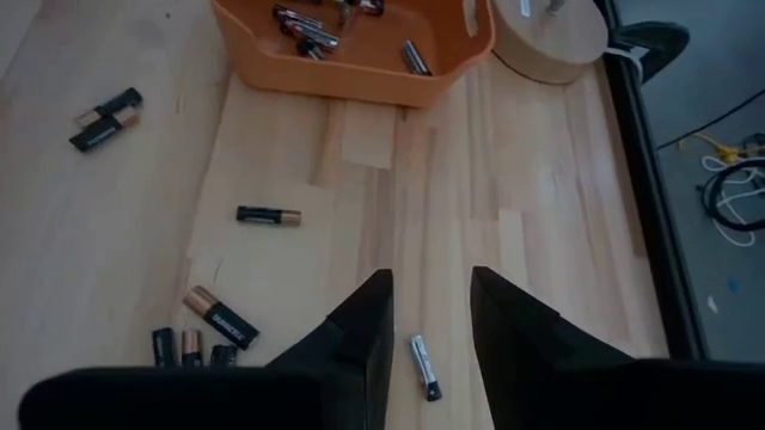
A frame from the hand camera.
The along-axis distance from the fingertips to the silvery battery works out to 11.1cm.
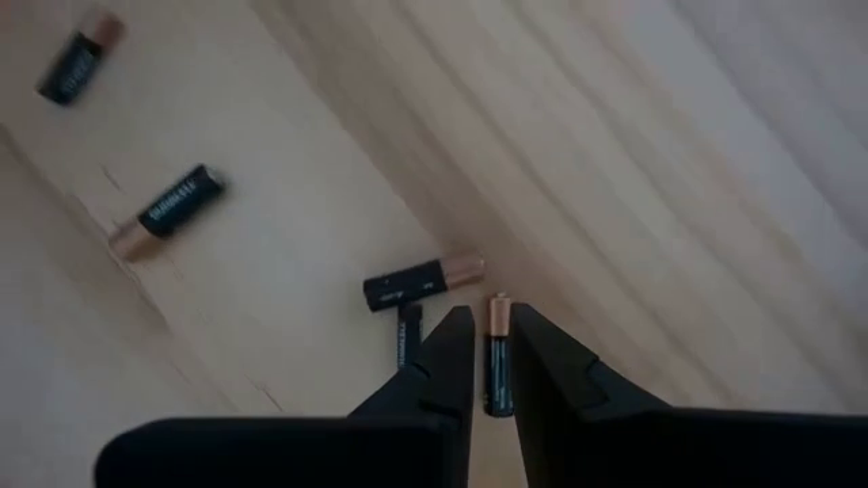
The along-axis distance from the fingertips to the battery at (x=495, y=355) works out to 5.4cm.
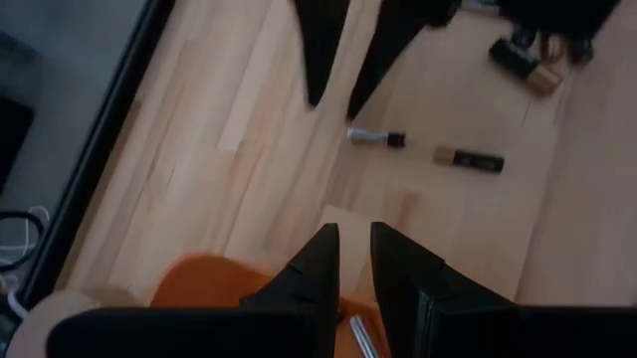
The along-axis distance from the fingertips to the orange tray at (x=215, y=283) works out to 7.9cm.
